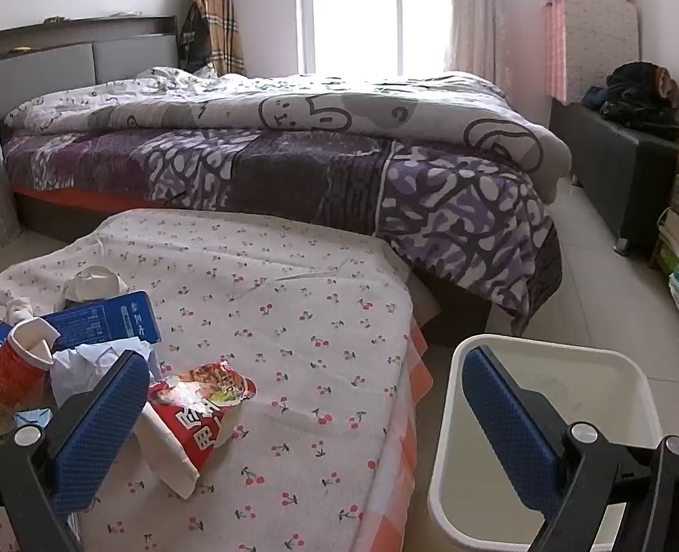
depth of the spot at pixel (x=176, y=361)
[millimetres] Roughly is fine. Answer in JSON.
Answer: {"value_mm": 334}
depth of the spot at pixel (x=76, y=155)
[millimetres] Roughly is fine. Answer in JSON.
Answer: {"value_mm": 823}
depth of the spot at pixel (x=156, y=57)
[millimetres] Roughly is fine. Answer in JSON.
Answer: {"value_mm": 1923}
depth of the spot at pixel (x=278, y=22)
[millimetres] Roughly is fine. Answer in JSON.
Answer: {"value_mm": 2347}
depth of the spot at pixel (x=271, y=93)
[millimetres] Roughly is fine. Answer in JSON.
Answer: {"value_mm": 776}
